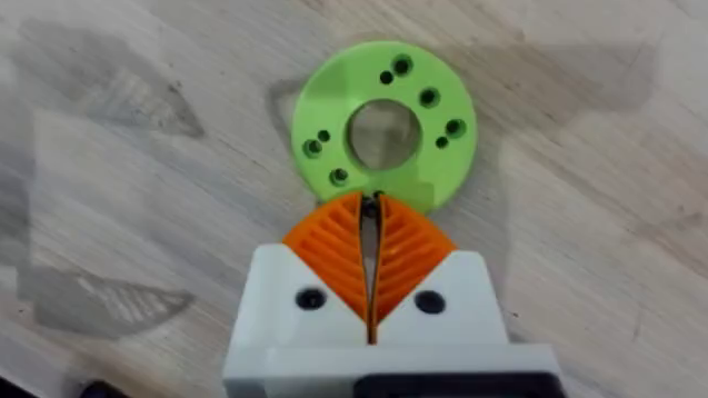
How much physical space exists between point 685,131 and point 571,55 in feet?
0.233

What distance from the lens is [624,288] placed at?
0.228 m

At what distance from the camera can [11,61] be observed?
0.224 meters

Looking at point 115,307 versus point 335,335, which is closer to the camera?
point 335,335

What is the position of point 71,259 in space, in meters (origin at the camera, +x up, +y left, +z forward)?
(-0.037, 0.173, 0.252)

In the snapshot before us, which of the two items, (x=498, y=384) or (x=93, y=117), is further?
(x=93, y=117)

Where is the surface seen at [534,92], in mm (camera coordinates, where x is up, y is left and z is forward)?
(54, -92, 205)

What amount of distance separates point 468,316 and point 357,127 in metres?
0.115

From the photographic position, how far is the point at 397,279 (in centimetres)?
15.5

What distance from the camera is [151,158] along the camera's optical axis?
9.07 inches

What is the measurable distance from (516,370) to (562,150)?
0.476 feet

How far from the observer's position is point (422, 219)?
17.6cm

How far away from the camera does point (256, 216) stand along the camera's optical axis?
9.22 inches

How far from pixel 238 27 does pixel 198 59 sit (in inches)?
1.09

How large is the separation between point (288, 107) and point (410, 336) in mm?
139

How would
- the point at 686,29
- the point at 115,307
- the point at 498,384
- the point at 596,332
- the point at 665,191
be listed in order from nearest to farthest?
the point at 498,384, the point at 686,29, the point at 665,191, the point at 596,332, the point at 115,307

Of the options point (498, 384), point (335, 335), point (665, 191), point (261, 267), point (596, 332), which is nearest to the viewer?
point (498, 384)

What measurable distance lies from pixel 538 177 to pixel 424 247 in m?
0.091

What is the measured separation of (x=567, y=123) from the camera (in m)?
0.208

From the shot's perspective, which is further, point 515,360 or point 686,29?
point 686,29

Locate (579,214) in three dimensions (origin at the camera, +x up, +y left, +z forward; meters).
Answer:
(-0.008, -0.122, 0.219)

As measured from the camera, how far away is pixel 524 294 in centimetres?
23.4

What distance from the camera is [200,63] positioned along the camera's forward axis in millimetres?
215
